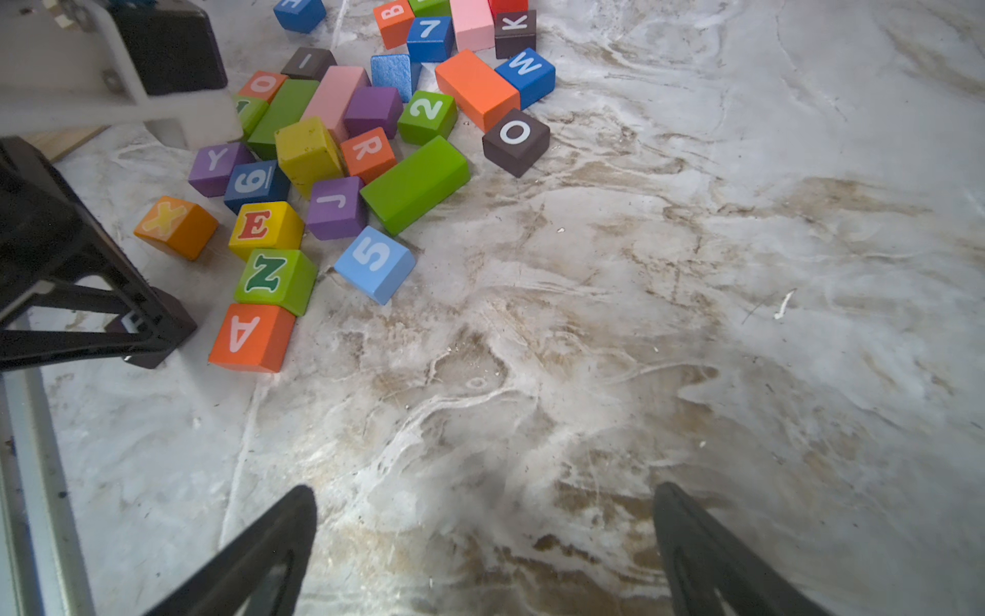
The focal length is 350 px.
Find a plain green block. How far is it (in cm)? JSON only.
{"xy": [401, 195], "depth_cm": 19.6}
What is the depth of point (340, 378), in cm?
17.3
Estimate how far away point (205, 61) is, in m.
0.141
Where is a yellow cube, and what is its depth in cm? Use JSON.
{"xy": [268, 223], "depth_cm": 19.3}
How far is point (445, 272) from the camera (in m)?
0.190
